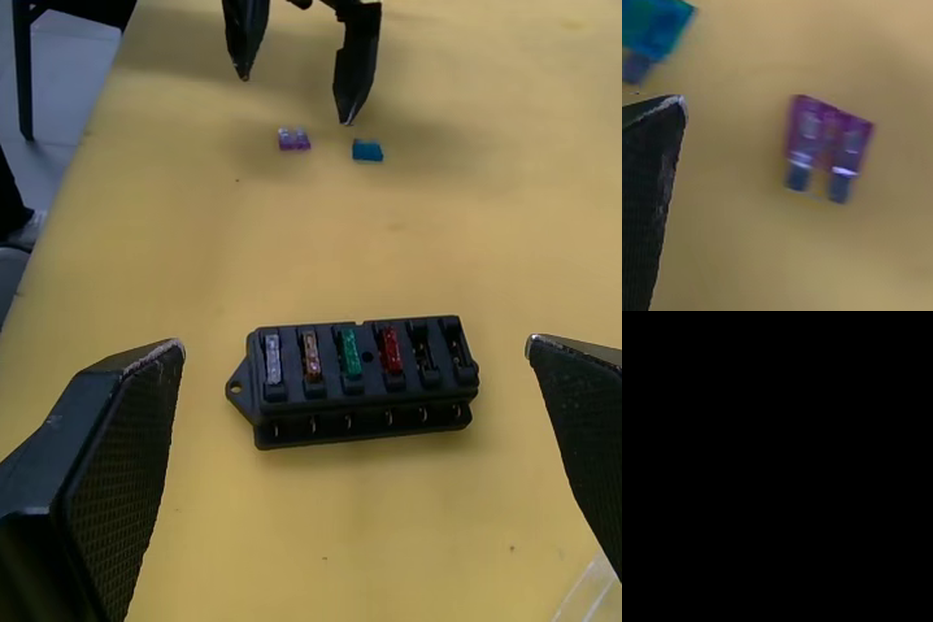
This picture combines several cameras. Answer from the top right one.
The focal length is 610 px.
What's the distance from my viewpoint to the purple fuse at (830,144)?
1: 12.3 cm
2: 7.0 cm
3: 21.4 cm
1
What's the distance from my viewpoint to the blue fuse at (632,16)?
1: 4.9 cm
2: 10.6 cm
2
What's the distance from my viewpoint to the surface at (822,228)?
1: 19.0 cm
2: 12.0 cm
2
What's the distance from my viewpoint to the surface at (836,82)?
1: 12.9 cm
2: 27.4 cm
1
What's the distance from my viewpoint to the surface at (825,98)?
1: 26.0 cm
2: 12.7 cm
2
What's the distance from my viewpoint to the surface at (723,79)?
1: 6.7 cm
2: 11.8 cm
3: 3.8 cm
2
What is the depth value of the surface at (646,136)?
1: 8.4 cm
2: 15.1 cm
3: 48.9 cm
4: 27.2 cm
1
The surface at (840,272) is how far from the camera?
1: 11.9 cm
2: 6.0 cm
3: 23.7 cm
1
